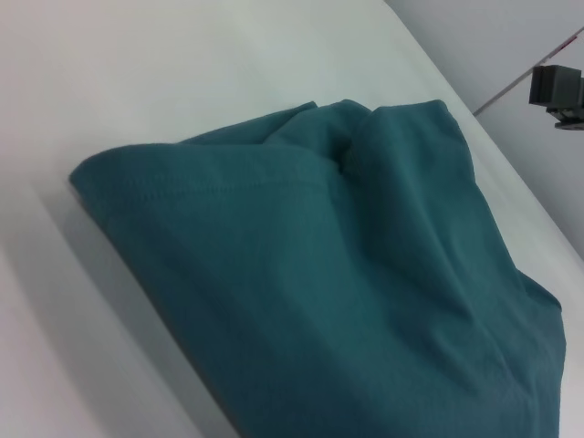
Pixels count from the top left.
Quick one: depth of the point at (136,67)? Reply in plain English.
The distance between the lens and the point at (136,67) is 0.291 m.
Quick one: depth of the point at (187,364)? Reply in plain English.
The distance between the lens and the point at (187,364) is 0.207 m.
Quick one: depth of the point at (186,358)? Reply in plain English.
The distance between the lens and the point at (186,358) is 0.208 m.
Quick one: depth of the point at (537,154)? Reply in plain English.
The distance between the lens and the point at (537,154) is 0.731 m.
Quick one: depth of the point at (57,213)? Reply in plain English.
The distance between the lens and the point at (57,213) is 0.206 m.
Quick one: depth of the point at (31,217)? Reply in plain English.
The distance between the lens and the point at (31,217) is 0.198 m.
